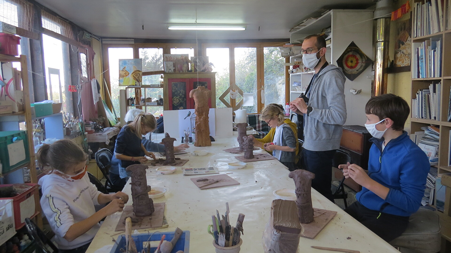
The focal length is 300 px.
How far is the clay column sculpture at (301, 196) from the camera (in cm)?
136.8
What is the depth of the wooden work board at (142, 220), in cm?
145.7
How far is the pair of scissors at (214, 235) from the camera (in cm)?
96.8
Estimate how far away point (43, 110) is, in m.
3.393
